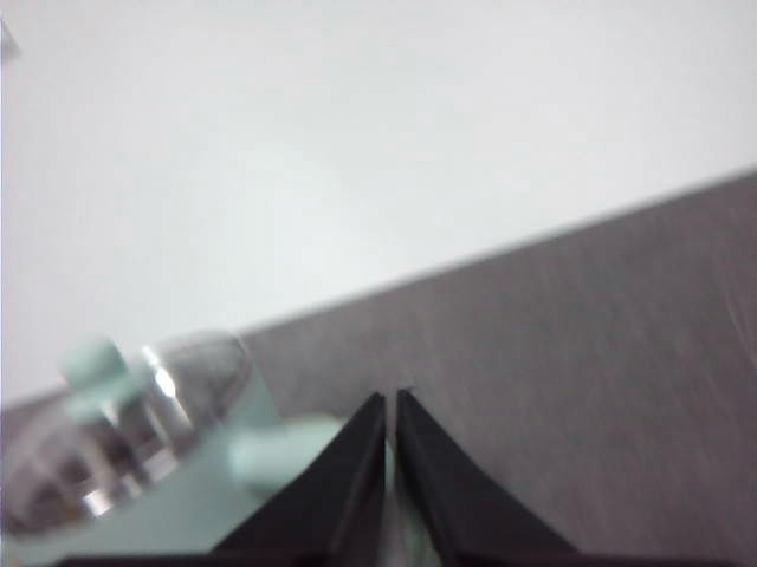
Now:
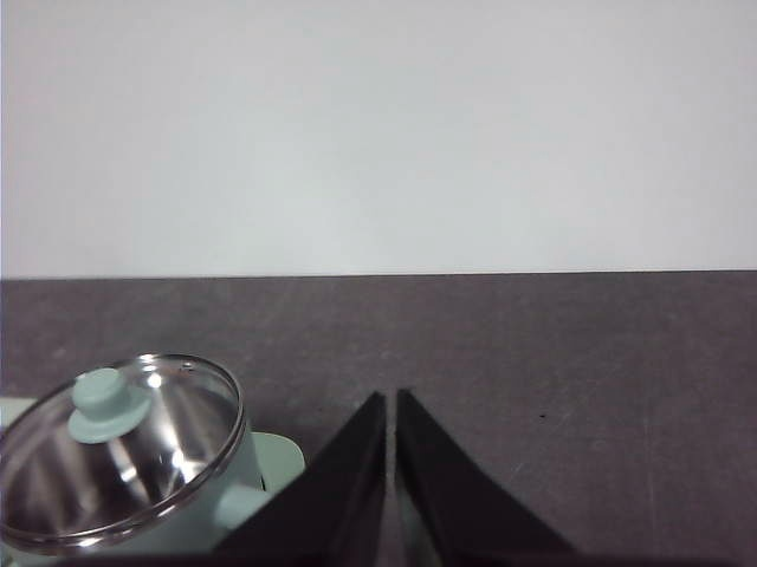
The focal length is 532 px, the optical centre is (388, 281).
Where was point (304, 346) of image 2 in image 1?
[345, 355]
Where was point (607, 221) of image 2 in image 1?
[627, 145]
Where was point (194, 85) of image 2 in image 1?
[187, 144]
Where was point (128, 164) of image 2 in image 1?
[149, 240]
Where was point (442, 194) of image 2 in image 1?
[448, 172]
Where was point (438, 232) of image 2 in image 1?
[455, 213]
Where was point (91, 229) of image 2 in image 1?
[132, 315]
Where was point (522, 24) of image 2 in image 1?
out of view
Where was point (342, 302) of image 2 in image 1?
[378, 310]
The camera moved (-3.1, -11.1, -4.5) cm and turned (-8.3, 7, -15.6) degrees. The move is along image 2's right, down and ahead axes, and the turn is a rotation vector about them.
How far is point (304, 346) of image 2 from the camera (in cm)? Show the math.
Same point in image 1: (345, 355)
Lens distortion: small
With the camera's turn undone = (345, 355) rotated by (8.3, -7, 15.6) degrees = (272, 256)
Disparity in y = 256 - 346 = -90 px
Pixels from centre = 256 - 281 = -25 px
Depth = (focal length · move down - pixels from centre · move ahead) / disparity = (532 · (-11.1) - (-25) · (-4.5)) / (-90) = (-5905.2 - 112.5) / (-90) = -6017.7 / (-90) = 66.9 cm
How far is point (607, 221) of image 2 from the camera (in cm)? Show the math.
Same point in image 1: (627, 145)
Lens distortion: small
With the camera's turn undone = (627, 145) rotated by (8.3, -7, 15.6) degrees = (598, 131)
Disparity in y = 131 - 221 = -90 px
Pixels from centre = 131 - 281 = -150 px
Depth = (focal length · move down - pixels from centre · move ahead) / disparity = (532 · (-11.1) - (-150) · (-4.5)) / (-90) = (-5905.2 - 675) / (-90) = -6580.2 / (-90) = 73.1 cm
